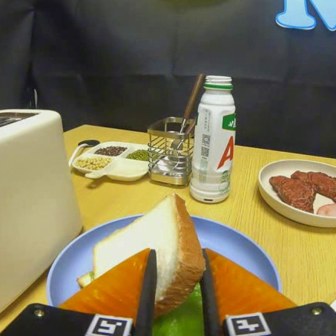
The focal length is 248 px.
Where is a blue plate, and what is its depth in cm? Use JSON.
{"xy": [242, 247], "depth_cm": 23.7}
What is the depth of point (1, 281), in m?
0.13
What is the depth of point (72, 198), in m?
0.24
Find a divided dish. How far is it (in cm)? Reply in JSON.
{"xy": [112, 161], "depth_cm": 45.6}
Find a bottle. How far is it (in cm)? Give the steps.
Pixel: (215, 140)
Opposite edges: (194, 137), (234, 141)
Size in pixels = √((234 − 194)² + (141 − 137)²) = 40 px
Physical size ≈ 5.5 cm
Distance from the camera = focal length × physical size / size in pixels = 248 × 5.5 / 40 = 34.1 cm
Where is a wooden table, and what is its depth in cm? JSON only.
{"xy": [334, 259], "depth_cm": 22.7}
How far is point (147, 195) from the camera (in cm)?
38.3
